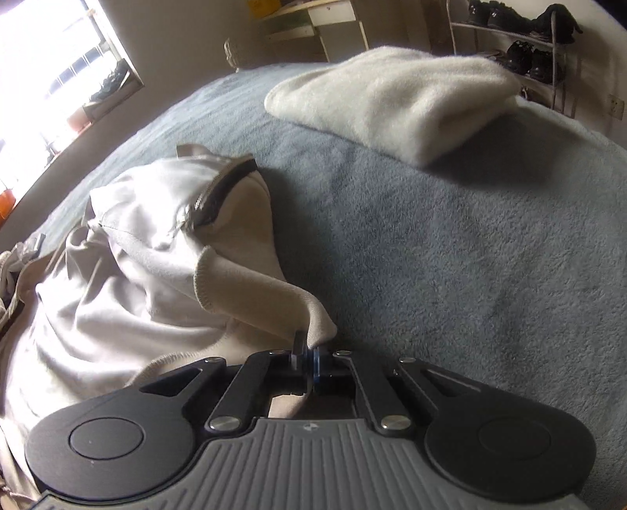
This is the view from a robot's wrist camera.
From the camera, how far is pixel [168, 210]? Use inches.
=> 8.8 in
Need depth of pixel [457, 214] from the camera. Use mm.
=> 193 mm
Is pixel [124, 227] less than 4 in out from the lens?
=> no
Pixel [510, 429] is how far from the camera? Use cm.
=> 4.8 cm
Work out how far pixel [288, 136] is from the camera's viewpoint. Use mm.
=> 343 mm
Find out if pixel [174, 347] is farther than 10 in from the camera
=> no
